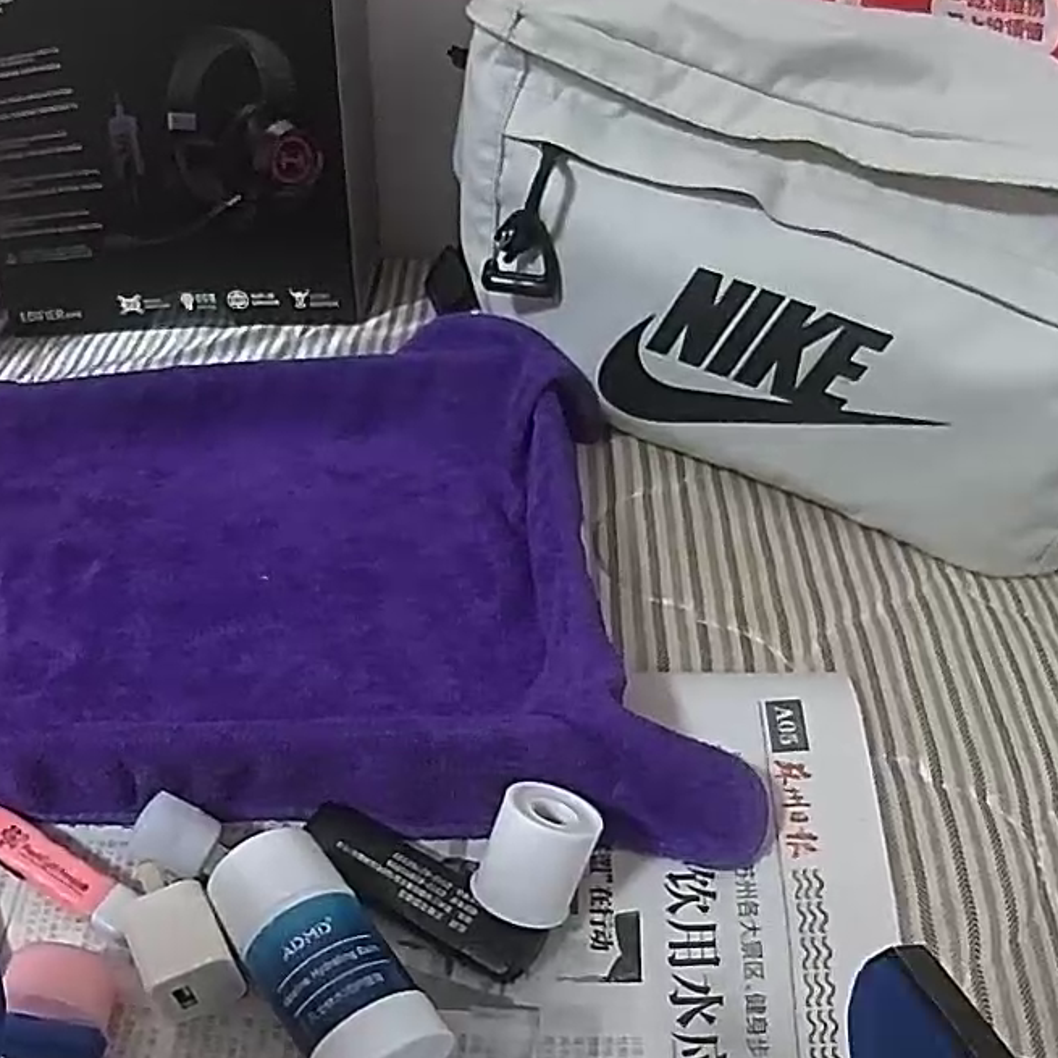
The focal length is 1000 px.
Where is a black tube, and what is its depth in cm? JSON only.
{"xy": [425, 881], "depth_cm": 28.2}
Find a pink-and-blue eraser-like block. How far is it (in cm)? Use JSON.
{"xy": [58, 999], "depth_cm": 25.2}
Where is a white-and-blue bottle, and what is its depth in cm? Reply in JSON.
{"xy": [330, 968], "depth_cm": 24.0}
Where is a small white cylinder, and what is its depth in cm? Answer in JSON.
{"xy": [535, 845], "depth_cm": 26.2}
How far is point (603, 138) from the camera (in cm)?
36.0
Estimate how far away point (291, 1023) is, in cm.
24.0
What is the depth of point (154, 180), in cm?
45.5
